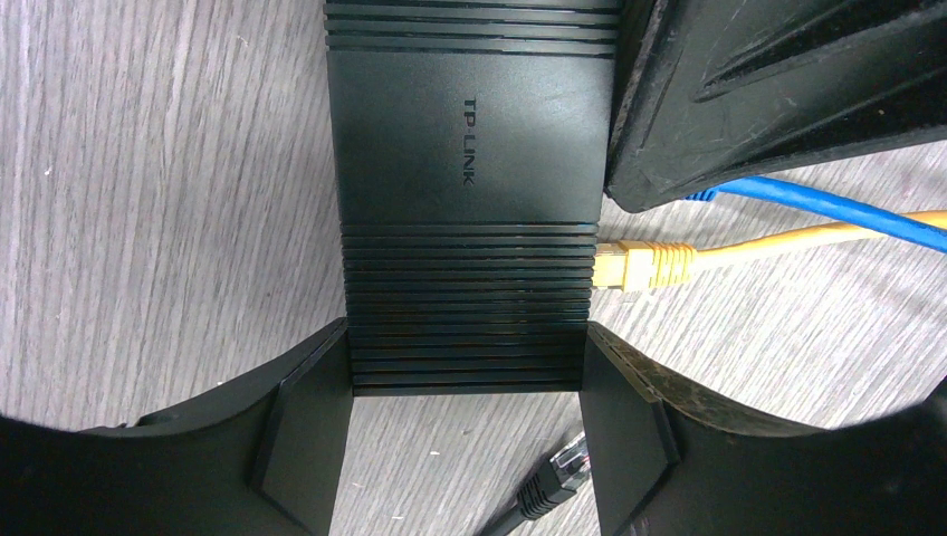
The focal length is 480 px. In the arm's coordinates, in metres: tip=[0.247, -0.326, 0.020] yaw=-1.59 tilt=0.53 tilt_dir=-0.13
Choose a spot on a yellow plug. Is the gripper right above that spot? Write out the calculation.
Yellow plug: at (635, 265)
Where the gripper would land: (463, 328)
Offset right in the picture ≈ 0.049 m
Offset up in the picture ≈ 0.023 m
Picture right, in the arm's axes = (cos(yaw), sin(yaw)) = (cos(-1.59), sin(-1.59)) = (-0.019, -1.000)
Picture up, in the arm's axes = (-sin(yaw), cos(yaw)) = (1.000, -0.019)
Move = offset right · picture right + offset up · picture up = 0.049 · (-0.019, -1.000) + 0.023 · (1.000, -0.019) = (0.022, -0.049) m
Goal = tip + move = (0.247, -0.326) + (0.022, -0.049) = (0.269, -0.375) m
Distance to move = √(0.022² + (-0.049)²) = 0.054 m
Lined up (within 0.02 m)? 0.054 ≥ 0.02, so no
